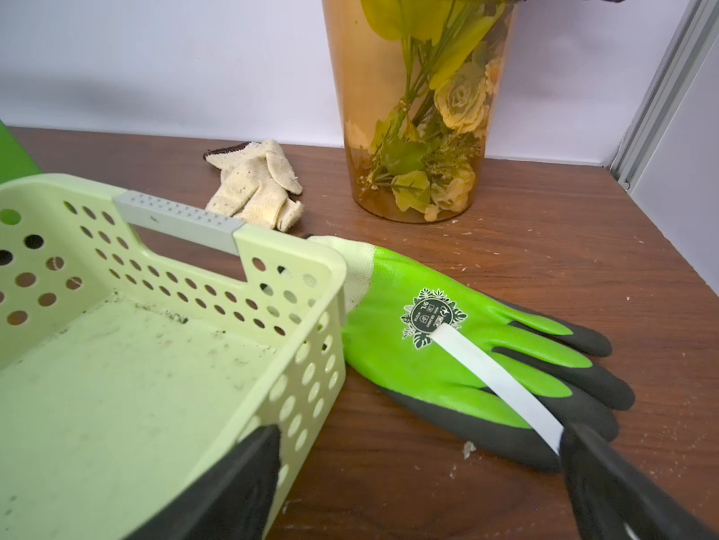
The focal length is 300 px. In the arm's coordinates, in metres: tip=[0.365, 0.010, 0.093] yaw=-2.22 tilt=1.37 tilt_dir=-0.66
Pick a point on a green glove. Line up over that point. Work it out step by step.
Green glove: pixel (402, 297)
Where the gripper would land: (404, 518)
Gap right in the image: about -0.002 m
Gap up in the image: about 0.118 m
Image right, in the arm's axes = (cos(yaw), sin(yaw)) = (cos(-2.22), sin(-2.22)) = (-0.605, -0.797)
Image up, in the arm's axes = (-sin(yaw), cos(yaw)) = (0.797, -0.605)
Move = gap right * image right + gap up * image up = -0.002 * (-0.605, -0.797) + 0.118 * (0.797, -0.605) = (0.095, -0.070) m
New position = tip + move = (0.365, 0.010) + (0.095, -0.070) = (0.460, -0.060) m
Length of the move = sqrt(0.095^2 + (-0.070)^2) = 0.118 m
Already lined up (within 0.02 m)? 0.118 >= 0.02, so no
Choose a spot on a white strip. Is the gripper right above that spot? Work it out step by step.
White strip: pixel (447, 336)
Where the gripper would land: (404, 518)
Gap right in the image: about 0.027 m
Gap up in the image: about 0.083 m
Image right, in the arm's axes = (cos(yaw), sin(yaw)) = (cos(-2.22), sin(-2.22)) = (-0.605, -0.797)
Image up, in the arm's axes = (-sin(yaw), cos(yaw)) = (0.797, -0.605)
Move = gap right * image right + gap up * image up = 0.027 * (-0.605, -0.797) + 0.083 * (0.797, -0.605) = (0.050, -0.072) m
New position = tip + move = (0.365, 0.010) + (0.050, -0.072) = (0.415, -0.062) m
Length of the move = sqrt(0.050^2 + (-0.072)^2) = 0.088 m
Lined up (within 0.02 m)? 0.088 >= 0.02, so no
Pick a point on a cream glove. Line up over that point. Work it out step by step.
Cream glove: pixel (258, 175)
Where the gripper would land: (404, 518)
Gap right in the image: about -0.155 m
Gap up in the image: about 0.263 m
Image right, in the arm's axes = (cos(yaw), sin(yaw)) = (cos(-2.22), sin(-2.22)) = (-0.605, -0.797)
Image up, in the arm's axes = (-sin(yaw), cos(yaw)) = (0.797, -0.605)
Move = gap right * image right + gap up * image up = -0.155 * (-0.605, -0.797) + 0.263 * (0.797, -0.605) = (0.303, -0.036) m
New position = tip + move = (0.365, 0.010) + (0.303, -0.036) = (0.668, -0.026) m
Length of the move = sqrt(0.303^2 + (-0.036)^2) = 0.305 m
Already lined up (within 0.02 m)? 0.305 >= 0.02, so no
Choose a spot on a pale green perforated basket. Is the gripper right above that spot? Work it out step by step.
Pale green perforated basket: pixel (132, 358)
Where the gripper would land: (404, 518)
Gap right in the image: about -0.176 m
Gap up in the image: about 0.076 m
Image right, in the arm's axes = (cos(yaw), sin(yaw)) = (cos(-2.22), sin(-2.22)) = (-0.605, -0.797)
Image up, in the arm's axes = (-sin(yaw), cos(yaw)) = (0.797, -0.605)
Move = gap right * image right + gap up * image up = -0.176 * (-0.605, -0.797) + 0.076 * (0.797, -0.605) = (0.167, 0.094) m
New position = tip + move = (0.365, 0.010) + (0.167, 0.094) = (0.532, 0.104) m
Length of the move = sqrt(0.167^2 + 0.094^2) = 0.192 m
Lined up (within 0.02 m)? 0.192 >= 0.02, so no
